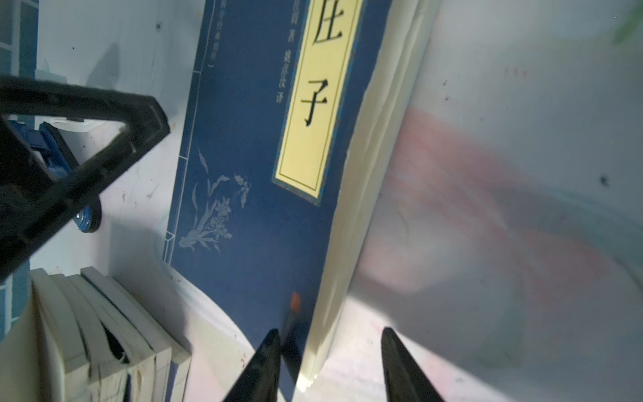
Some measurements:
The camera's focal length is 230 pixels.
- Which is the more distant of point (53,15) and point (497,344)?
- point (53,15)
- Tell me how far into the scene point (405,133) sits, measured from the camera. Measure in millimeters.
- ~99 mm
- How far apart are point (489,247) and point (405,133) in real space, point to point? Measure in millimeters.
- ~53 mm
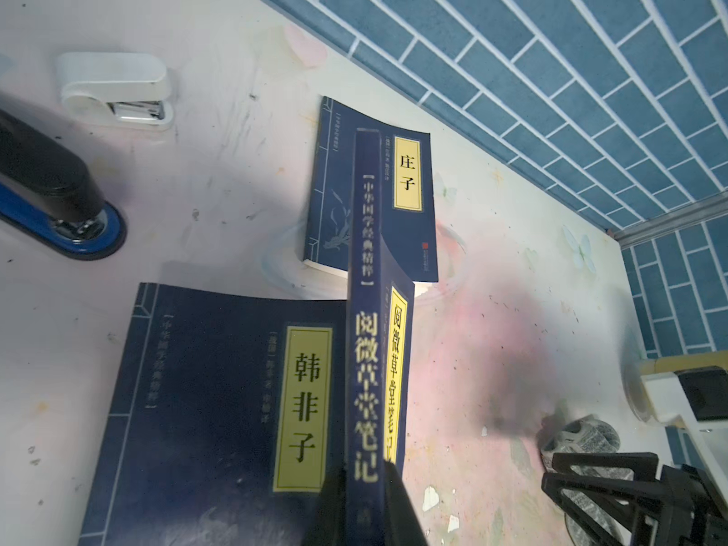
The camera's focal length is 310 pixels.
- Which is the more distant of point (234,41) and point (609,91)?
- point (609,91)
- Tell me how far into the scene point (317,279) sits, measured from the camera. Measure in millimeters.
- ~278 mm
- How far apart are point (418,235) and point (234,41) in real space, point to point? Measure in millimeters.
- ~253 mm
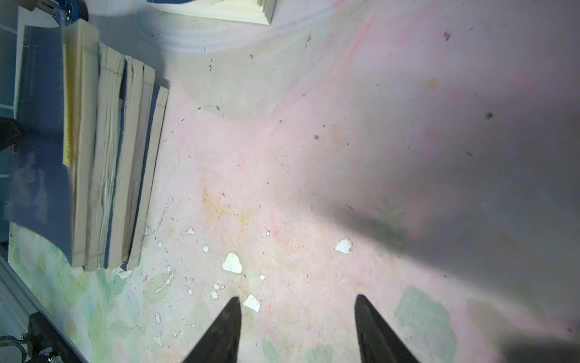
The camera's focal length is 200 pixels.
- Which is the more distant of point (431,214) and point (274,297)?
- point (274,297)
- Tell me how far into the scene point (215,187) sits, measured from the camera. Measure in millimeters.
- ~183 mm
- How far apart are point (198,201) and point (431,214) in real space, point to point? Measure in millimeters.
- ~185 mm
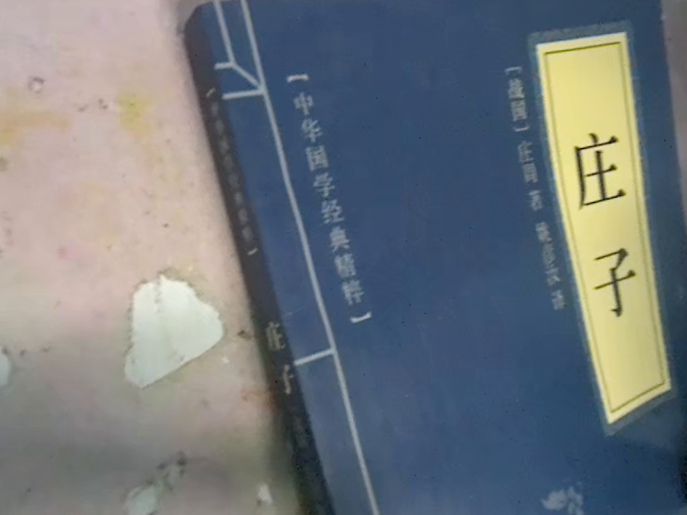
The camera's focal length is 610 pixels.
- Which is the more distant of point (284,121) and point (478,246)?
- point (478,246)
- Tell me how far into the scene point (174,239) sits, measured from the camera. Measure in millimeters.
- ~114 mm
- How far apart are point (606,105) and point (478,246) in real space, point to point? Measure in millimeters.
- ~61 mm
